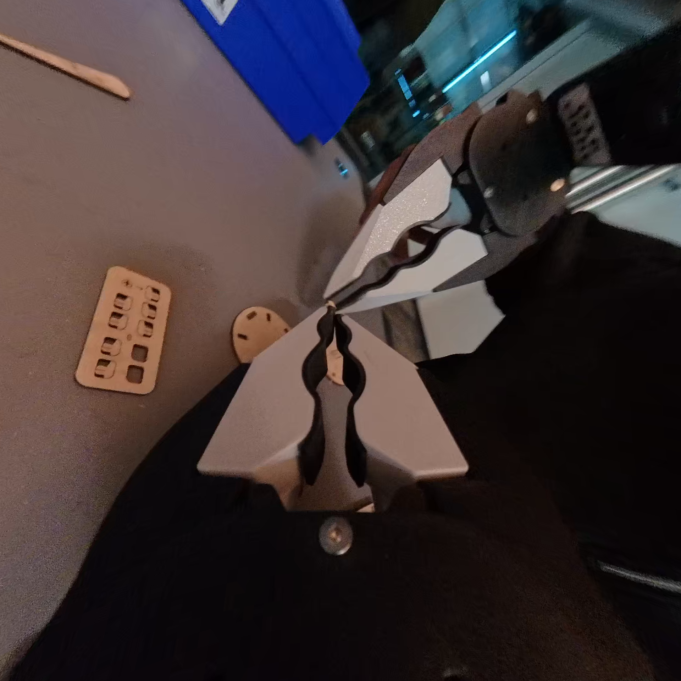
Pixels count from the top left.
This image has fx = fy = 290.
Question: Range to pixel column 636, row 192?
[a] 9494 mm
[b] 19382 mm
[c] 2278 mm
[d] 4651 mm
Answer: c

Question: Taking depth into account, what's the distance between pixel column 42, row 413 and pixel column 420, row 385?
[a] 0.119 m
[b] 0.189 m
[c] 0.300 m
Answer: a

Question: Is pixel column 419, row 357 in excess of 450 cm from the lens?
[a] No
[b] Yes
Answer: a

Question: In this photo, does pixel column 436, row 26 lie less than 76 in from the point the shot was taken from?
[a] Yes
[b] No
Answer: b

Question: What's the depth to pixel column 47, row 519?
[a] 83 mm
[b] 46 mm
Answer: a

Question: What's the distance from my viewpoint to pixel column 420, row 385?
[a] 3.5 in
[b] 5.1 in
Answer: a

